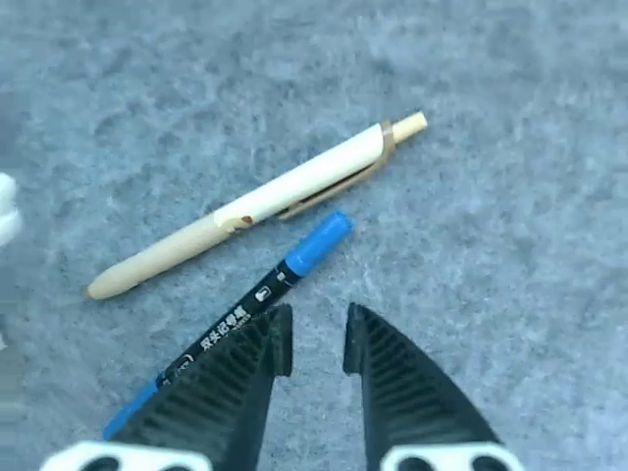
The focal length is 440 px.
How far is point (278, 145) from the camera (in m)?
0.155
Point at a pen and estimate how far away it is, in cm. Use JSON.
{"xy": [343, 166], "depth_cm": 14.4}
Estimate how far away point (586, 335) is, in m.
0.153
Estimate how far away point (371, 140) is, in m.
0.140
